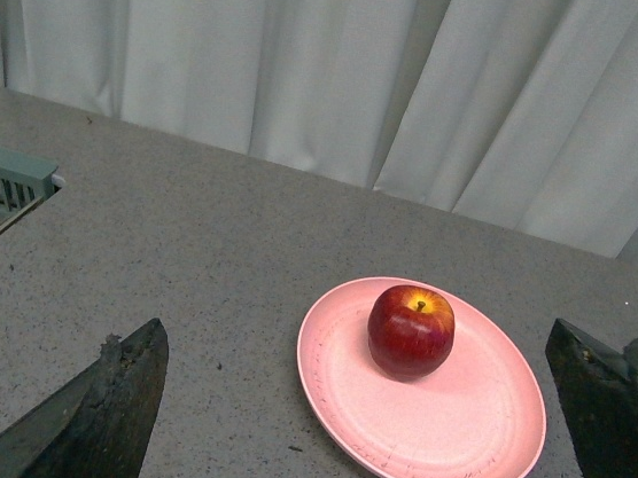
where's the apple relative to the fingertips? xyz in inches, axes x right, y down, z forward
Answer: (2.8, 1.5, 11.0)
